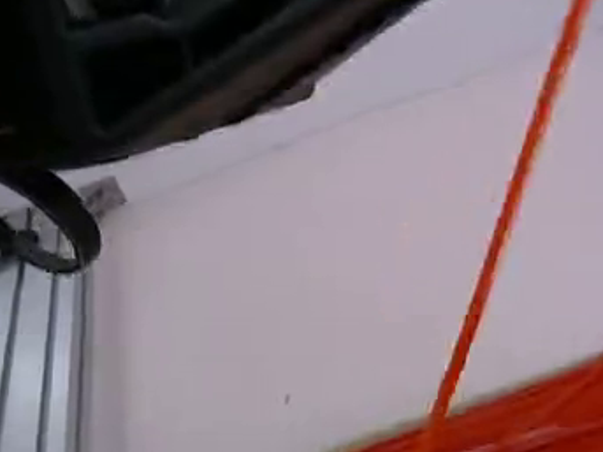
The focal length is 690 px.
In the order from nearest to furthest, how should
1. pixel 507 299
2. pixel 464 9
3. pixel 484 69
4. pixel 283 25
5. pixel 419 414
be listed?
pixel 283 25 < pixel 419 414 < pixel 507 299 < pixel 464 9 < pixel 484 69

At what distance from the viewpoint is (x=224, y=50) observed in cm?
7.8

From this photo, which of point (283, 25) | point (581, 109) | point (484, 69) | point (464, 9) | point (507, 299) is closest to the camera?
point (283, 25)

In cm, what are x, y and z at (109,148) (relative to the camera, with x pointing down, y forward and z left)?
(-0.9, 8.3, 2.3)

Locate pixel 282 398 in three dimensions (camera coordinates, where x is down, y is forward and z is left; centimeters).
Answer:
(13.6, 54.0, 1.5)

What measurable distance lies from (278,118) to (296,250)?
0.625ft

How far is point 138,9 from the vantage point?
0.087 m

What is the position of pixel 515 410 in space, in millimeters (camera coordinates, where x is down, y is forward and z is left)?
(128, 468, -149)

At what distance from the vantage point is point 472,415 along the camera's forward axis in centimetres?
47.4

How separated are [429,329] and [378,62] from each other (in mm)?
348

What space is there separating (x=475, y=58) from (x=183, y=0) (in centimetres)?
75.9

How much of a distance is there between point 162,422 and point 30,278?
0.769 ft

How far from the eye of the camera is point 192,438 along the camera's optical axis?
1.754ft

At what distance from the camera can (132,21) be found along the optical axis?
0.261 ft

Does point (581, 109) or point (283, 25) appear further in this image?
point (581, 109)

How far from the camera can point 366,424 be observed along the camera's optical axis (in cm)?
50.0

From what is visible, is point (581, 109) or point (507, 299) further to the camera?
point (581, 109)

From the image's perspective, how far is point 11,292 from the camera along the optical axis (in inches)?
26.92

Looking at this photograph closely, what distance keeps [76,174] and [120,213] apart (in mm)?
64

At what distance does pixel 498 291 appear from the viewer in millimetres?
562

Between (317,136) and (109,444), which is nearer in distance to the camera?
(109,444)

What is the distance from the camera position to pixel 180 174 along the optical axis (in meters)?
0.802

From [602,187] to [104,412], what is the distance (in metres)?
0.481
